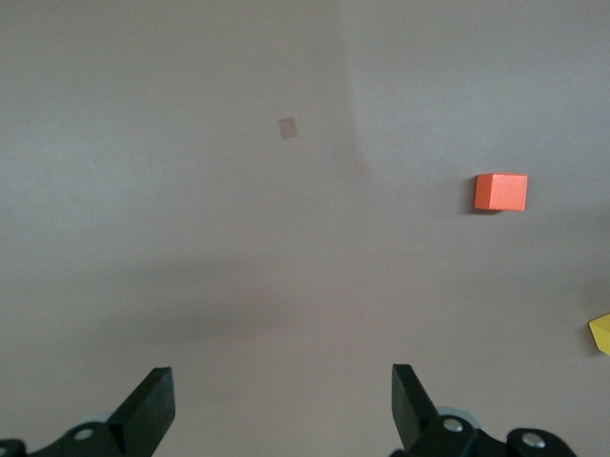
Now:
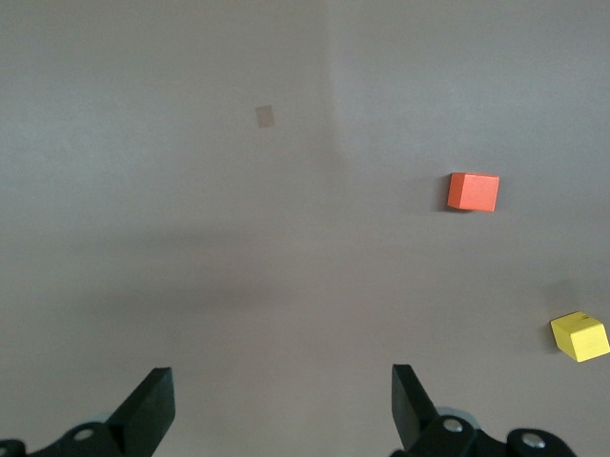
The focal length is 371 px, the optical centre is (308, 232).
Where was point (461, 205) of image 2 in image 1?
[491, 205]
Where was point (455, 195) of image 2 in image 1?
[483, 196]
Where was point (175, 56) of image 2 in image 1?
[197, 73]
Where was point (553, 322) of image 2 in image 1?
[591, 323]
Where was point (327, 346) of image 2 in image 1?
[359, 358]
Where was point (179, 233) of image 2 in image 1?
[205, 249]
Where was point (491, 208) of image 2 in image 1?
[521, 208]
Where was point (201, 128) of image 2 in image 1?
[224, 142]
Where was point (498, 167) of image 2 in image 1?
[523, 166]
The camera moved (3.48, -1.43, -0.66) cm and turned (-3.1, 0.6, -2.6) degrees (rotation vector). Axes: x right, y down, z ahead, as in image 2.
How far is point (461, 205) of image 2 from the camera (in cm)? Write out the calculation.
Same point in image 1: (491, 205)
Lens distortion: small
With the camera's turn undone = (491, 205) rotated by (3.1, -0.6, 2.6) degrees = (489, 193)
Shift in x = 489 - 461 = 28 px
Pixels from centre = 489 - 308 = 181 px
Depth = (focal length * move right - pixels from centre * move ahead) / shift = (371 * 3.48 - 181 * (-0.66)) / 28 = (1291.08 - (-119.46)) / 28 = 1410.54 / 28 = 50.4 cm
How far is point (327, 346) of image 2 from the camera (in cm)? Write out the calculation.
Same point in image 1: (359, 358)
Lens distortion: small
With the camera's turn undone = (359, 358) rotated by (3.1, -0.6, 2.6) degrees = (349, 338)
Shift in x = 349 - 327 = 22 px
Pixels from centre = 349 - 308 = 41 px
Depth = (focal length * move right - pixels from centre * move ahead) / shift = (371 * 3.48 - 41 * (-0.66)) / 22 = (1291.08 - (-27.06)) / 22 = 1318.14 / 22 = 59.9 cm
